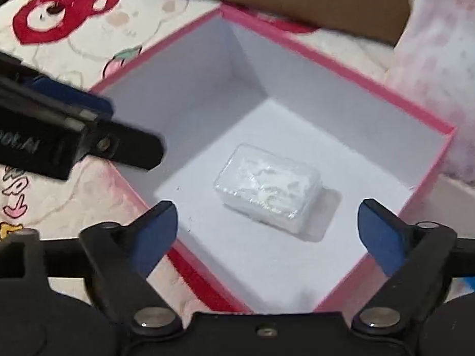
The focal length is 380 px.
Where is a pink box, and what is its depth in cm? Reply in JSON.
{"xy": [230, 82], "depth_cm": 48.4}
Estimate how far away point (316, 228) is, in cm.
34.8
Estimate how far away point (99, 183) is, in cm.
39.2
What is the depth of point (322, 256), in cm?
32.9
